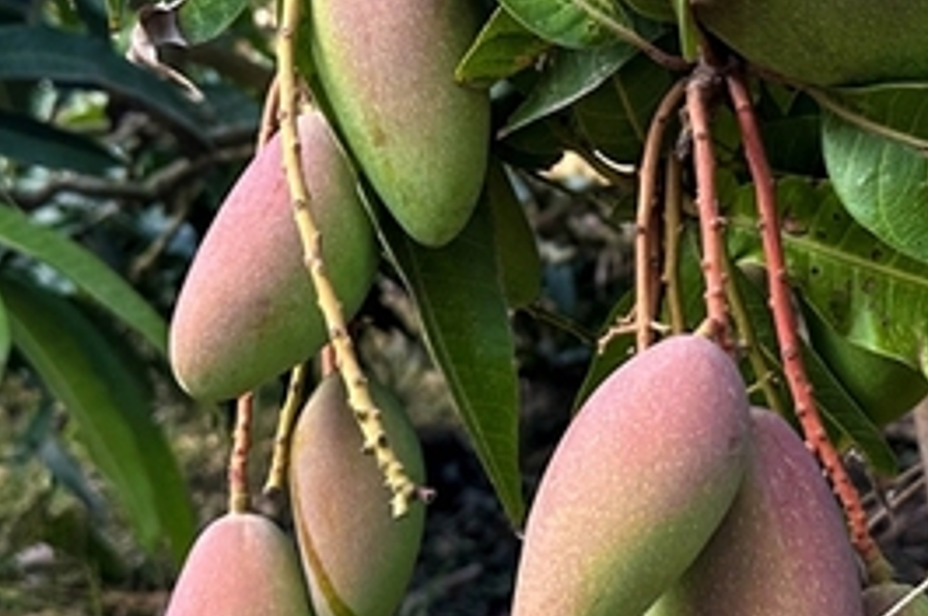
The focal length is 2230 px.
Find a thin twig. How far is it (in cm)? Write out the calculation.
Pixel: (796, 330)
Opposite edges: (726, 75), (873, 575)
Apparent span = sqrt((873 - 726)^2 + (575 - 75)^2) = 521 px
Real span: about 11.9 cm
Depth = focal length * real span / apparent span = 2230 * 11.9 / 521 = 50.9 cm
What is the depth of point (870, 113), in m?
0.556
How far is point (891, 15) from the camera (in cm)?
51.8
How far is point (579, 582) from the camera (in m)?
0.454
